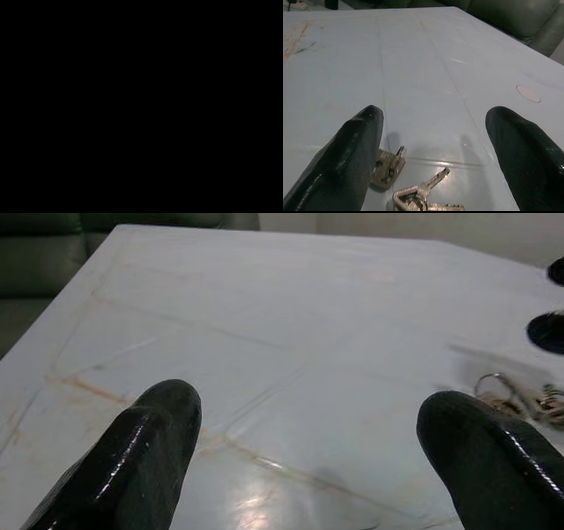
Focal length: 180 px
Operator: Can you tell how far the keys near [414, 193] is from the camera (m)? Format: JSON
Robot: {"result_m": 0.132}
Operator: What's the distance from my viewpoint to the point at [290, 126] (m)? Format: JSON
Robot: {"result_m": 0.145}
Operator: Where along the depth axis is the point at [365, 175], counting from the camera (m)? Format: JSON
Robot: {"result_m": 0.073}
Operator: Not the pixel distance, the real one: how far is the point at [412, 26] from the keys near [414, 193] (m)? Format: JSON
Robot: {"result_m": 0.354}
